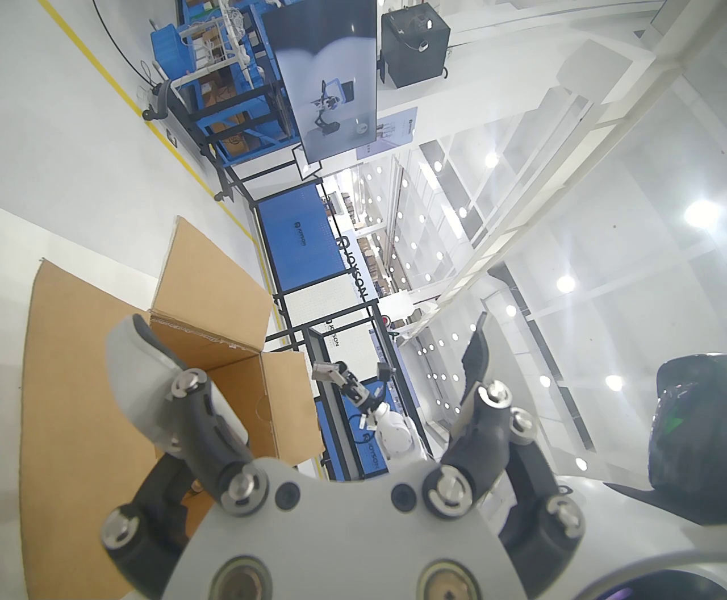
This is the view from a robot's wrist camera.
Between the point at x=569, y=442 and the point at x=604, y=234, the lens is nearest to the point at x=604, y=234.
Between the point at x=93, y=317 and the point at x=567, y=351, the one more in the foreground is the point at x=93, y=317.
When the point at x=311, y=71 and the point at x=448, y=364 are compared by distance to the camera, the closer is the point at x=311, y=71.
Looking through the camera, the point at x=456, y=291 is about 611cm away.
